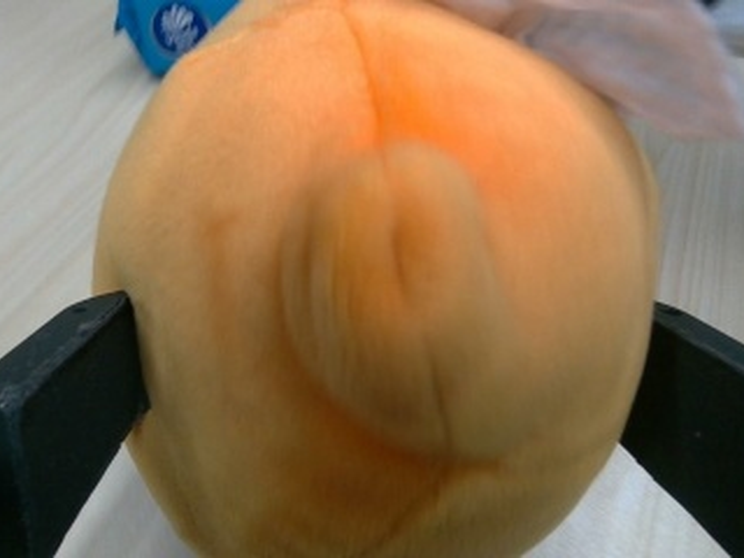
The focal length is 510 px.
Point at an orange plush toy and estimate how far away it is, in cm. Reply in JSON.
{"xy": [373, 289], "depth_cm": 6.3}
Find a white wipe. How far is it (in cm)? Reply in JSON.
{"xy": [628, 59], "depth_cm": 7.3}
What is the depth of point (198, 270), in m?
0.073
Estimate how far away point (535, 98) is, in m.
0.069
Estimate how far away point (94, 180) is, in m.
0.254
